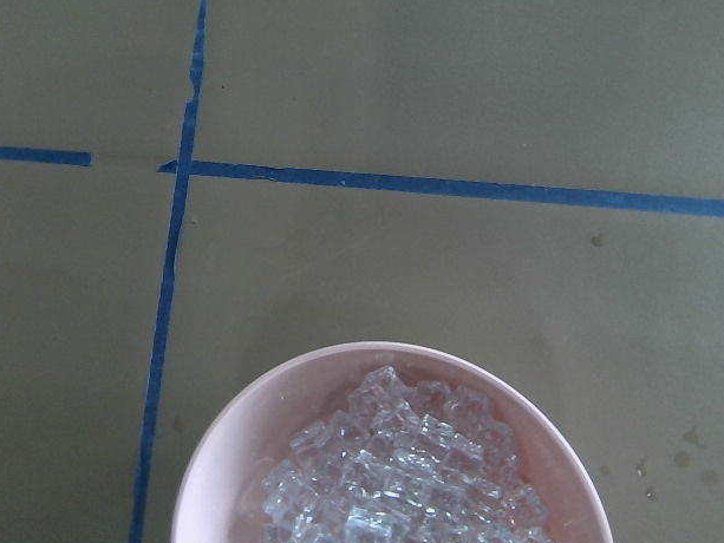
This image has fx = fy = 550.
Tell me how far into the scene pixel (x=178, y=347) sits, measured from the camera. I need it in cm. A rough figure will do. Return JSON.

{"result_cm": 37}

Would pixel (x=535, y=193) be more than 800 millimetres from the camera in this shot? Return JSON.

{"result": false}

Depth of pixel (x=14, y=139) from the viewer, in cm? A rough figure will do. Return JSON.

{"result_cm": 41}

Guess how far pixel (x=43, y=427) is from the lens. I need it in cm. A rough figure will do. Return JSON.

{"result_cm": 39}

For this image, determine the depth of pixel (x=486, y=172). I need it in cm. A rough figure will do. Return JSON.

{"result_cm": 34}

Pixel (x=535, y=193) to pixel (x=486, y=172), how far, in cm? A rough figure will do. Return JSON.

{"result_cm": 3}

